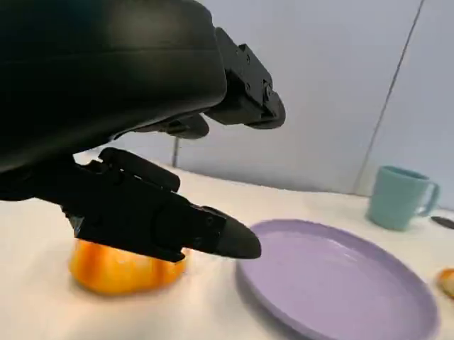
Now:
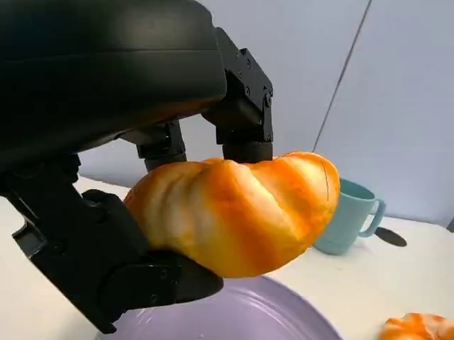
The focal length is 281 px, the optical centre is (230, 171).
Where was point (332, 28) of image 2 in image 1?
[385, 44]
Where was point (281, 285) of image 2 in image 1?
[354, 235]
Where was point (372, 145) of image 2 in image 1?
[425, 141]
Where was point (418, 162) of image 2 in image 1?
out of view
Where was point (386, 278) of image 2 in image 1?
[444, 248]
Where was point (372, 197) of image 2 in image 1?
[427, 179]
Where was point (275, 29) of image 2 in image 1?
[338, 48]
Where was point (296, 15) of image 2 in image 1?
[355, 36]
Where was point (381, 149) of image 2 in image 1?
[434, 145]
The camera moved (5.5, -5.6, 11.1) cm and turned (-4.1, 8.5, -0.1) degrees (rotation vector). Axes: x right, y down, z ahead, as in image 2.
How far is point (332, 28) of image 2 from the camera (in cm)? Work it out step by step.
In image 1: (385, 44)
Lens distortion: small
Without the rotation = (385, 44) rotated by (4.1, -8.5, 0.1) degrees = (339, 29)
Disparity in x = 339 - 332 = 7 px, too small to triangulate
Depth by eye ≈ 39.9 cm
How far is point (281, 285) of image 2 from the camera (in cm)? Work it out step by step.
In image 1: (354, 235)
Lens distortion: small
Without the rotation = (354, 235) rotated by (4.1, -8.5, 0.1) degrees = (306, 212)
Disparity in y = 212 - 285 = -73 px
Pixels from centre = 212 - 171 = 41 px
Depth = (focal length * move down - pixels from centre * move ahead) / disparity = (281 * (-5.6) - 41 * 11.1) / (-73) = (-1573.6 - 455.1) / (-73) = -2028.7 / (-73) = 27.8 cm
